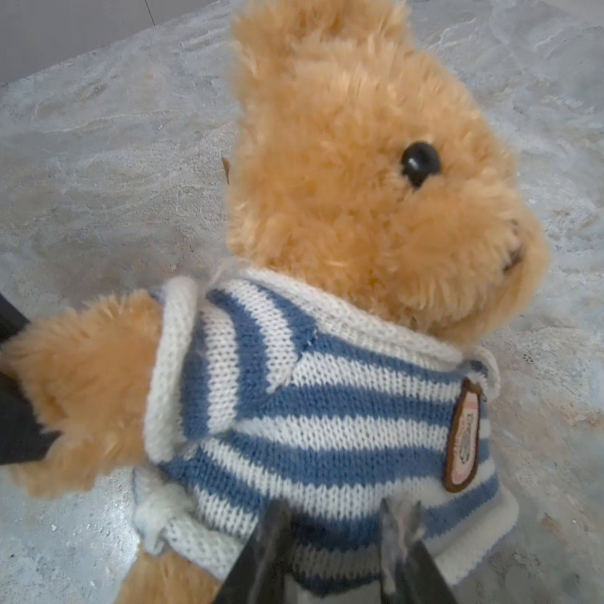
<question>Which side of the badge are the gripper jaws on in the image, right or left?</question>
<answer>left</answer>
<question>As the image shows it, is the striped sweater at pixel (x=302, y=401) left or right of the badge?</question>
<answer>left</answer>
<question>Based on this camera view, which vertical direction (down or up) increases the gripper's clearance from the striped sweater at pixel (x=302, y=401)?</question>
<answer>down</answer>
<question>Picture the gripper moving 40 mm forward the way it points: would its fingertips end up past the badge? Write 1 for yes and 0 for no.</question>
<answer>1</answer>
